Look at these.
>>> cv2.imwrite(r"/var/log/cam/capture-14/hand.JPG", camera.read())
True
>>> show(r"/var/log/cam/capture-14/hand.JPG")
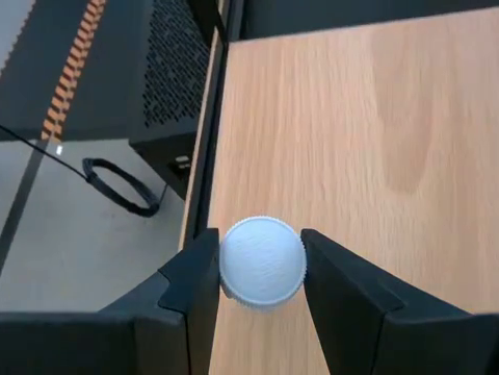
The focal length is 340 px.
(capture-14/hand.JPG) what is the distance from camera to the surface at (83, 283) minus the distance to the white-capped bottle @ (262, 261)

1065 millimetres.

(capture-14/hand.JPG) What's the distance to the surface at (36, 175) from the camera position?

1416 millimetres.

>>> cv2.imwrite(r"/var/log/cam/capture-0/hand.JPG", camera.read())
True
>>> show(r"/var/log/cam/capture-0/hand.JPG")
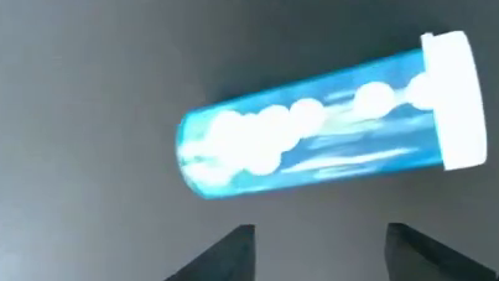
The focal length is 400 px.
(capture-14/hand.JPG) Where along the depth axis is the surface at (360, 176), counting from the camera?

179 millimetres.

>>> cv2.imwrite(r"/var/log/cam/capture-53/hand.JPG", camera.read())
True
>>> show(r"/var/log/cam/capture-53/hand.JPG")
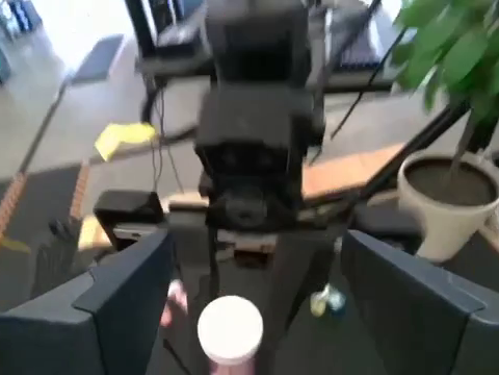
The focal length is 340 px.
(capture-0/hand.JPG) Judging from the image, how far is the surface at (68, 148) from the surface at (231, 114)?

62 millimetres.

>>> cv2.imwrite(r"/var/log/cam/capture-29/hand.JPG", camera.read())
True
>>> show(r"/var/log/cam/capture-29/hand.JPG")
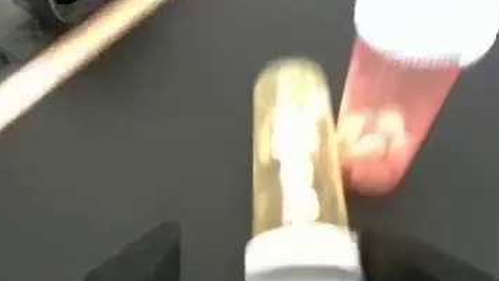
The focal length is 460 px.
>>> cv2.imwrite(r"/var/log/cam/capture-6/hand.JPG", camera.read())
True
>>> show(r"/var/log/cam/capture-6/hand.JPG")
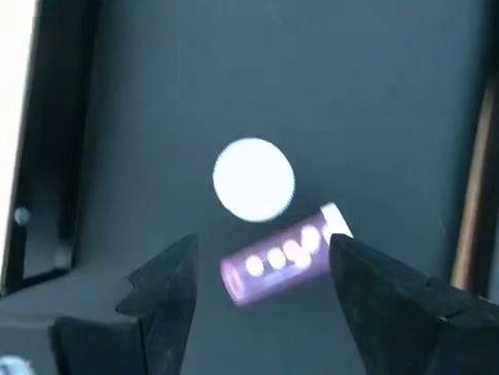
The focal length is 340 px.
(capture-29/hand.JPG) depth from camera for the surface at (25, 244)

128 millimetres.

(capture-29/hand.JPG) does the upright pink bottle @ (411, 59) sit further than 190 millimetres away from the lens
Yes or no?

No.

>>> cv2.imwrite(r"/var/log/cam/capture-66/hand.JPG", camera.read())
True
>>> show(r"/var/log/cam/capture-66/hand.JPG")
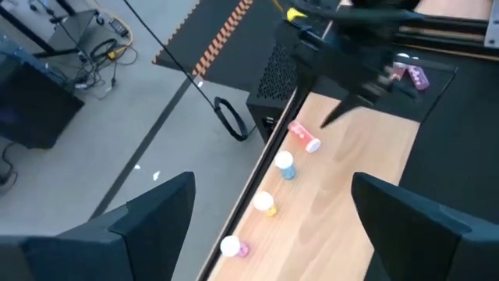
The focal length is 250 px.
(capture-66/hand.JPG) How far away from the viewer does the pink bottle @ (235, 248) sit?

343 millimetres.

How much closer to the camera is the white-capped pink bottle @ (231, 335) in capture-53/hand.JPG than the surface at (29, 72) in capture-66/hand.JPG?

1598 millimetres.

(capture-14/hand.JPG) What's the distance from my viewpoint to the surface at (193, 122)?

630 millimetres.

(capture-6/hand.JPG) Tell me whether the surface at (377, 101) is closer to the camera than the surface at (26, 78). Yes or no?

No.

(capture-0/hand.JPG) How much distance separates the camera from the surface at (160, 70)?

105 millimetres.

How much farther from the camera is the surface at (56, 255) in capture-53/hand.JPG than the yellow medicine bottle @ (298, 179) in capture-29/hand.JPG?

906 millimetres.

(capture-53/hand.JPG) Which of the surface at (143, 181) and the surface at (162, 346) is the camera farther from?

The surface at (143, 181).

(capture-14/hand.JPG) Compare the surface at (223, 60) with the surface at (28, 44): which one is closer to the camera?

The surface at (223, 60).

